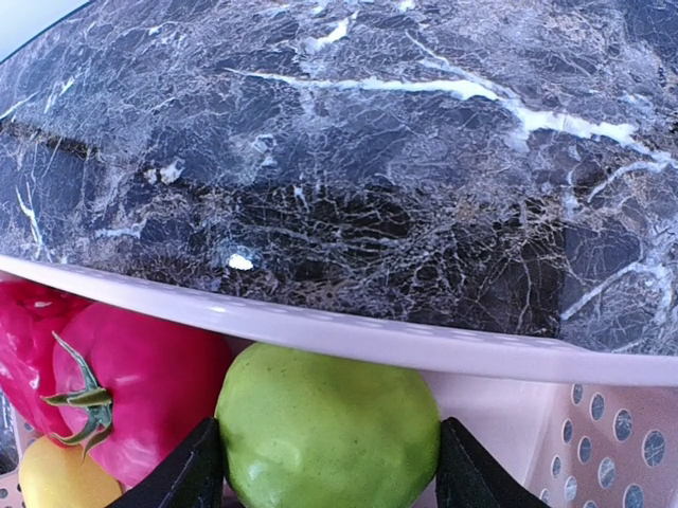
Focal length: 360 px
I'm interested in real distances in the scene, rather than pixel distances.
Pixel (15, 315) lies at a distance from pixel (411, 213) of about 17.8 cm.
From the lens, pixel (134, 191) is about 18.0 cm away.
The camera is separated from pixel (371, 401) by 8.3 cm.
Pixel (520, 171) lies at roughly 12.7 cm from the camera.
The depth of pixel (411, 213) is 13.9 cm.
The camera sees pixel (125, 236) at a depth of 18.0 cm.
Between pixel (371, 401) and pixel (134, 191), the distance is 16.9 cm.
